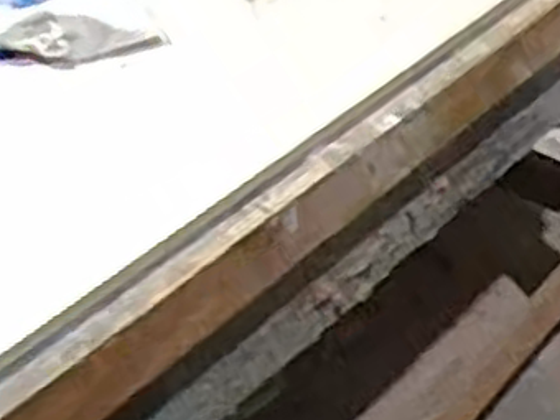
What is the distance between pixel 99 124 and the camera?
1.006 metres

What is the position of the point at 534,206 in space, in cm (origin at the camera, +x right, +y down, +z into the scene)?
(45.6, -0.5, 181.8)

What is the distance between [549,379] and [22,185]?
857mm

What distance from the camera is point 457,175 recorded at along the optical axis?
1015 mm

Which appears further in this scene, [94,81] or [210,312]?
[94,81]

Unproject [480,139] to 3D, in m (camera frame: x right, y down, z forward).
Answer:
(0.200, -0.071, 1.020)

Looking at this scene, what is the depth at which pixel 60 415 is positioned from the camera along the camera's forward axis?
0.701 metres

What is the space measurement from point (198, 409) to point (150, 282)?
0.163 meters

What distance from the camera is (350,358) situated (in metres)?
1.665

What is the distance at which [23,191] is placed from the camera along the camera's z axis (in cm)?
99.8

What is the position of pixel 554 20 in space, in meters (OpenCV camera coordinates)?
(0.269, -0.186, 0.987)

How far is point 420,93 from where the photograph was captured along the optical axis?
881mm

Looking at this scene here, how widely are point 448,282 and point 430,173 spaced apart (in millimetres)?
811

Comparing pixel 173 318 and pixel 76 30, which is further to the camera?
pixel 76 30

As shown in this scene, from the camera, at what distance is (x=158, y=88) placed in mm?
1006

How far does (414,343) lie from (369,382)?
4.02 inches

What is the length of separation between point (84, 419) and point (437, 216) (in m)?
0.436

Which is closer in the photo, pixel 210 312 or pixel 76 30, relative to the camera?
pixel 210 312

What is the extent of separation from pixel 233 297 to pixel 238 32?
0.332 m

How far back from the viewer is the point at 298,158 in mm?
822

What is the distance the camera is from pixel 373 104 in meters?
0.865
